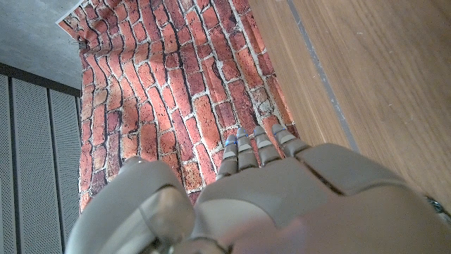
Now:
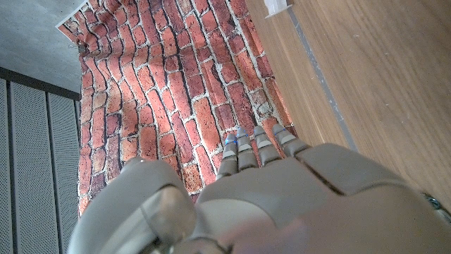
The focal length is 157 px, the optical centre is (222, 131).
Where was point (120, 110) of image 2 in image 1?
[121, 107]
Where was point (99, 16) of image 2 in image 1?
[99, 12]
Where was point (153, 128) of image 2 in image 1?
[154, 126]
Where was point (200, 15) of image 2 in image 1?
[201, 11]
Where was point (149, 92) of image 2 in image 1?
[150, 89]
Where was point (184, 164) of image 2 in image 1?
[185, 162]
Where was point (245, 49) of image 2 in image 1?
[246, 46]
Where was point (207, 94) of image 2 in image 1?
[208, 92]
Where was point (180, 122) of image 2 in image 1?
[180, 120]
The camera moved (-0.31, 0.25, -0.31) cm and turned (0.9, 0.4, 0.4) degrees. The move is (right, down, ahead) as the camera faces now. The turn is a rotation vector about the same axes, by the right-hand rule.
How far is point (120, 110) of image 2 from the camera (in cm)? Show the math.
Match in image 1: (121, 107)
Lens distortion: small
Without the rotation = (121, 107) rotated by (-0.9, -0.4, -0.4) degrees = (120, 110)
Shift in x = 120 - 120 = 0 px, too small to triangulate
Depth ≈ 70.0 cm
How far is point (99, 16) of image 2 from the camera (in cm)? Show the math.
Match in image 1: (99, 12)
Lens distortion: small, but non-square pixels can throw off triangulation
Depth ≈ 81.5 cm
